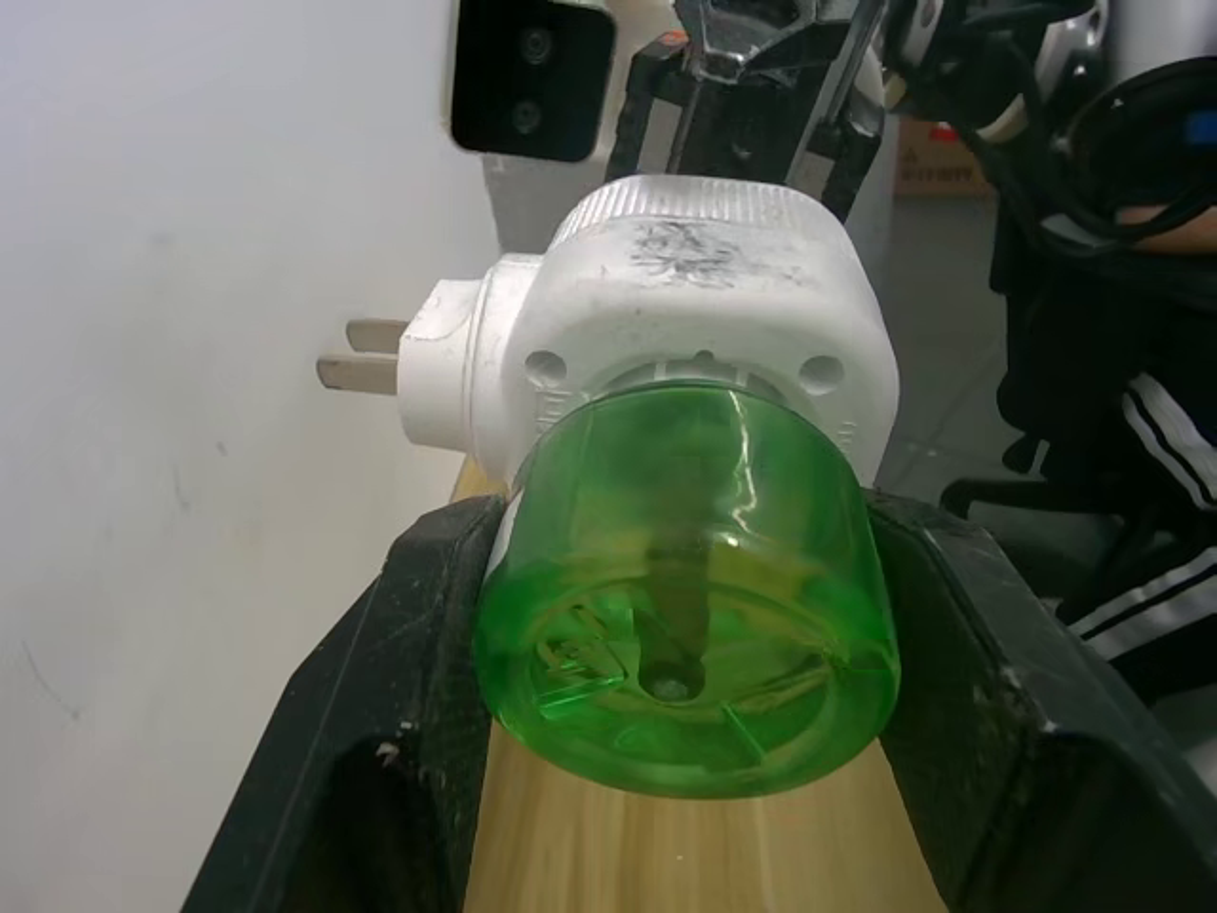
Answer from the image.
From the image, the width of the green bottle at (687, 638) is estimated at 3.9 cm.
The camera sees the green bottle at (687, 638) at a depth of 7.2 cm.
